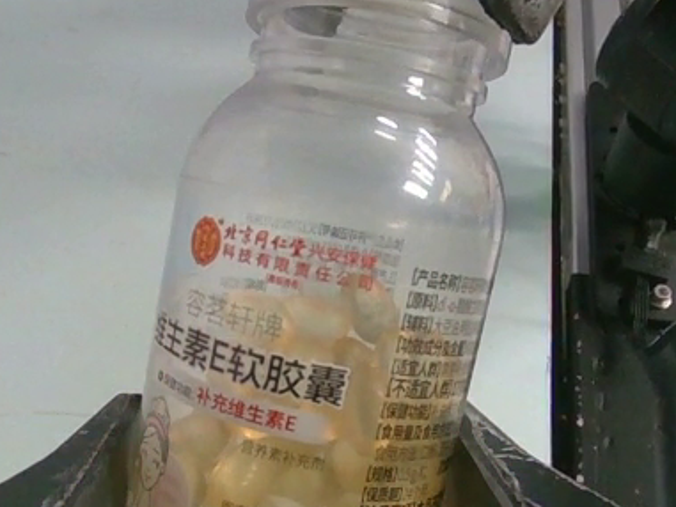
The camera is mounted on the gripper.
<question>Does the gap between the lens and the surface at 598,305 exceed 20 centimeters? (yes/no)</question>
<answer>Yes.</answer>
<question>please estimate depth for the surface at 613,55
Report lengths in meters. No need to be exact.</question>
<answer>Approximately 0.42 meters.</answer>
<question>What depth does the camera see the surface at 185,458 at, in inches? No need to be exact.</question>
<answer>I'd say 4 inches.</answer>
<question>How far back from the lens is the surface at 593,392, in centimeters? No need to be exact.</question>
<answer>Somewhere near 42 centimeters.</answer>
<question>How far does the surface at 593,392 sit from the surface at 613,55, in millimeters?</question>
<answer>roughly 181 millimeters</answer>
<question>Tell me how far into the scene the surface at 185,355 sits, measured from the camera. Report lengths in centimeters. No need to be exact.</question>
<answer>Close to 10 centimeters.</answer>
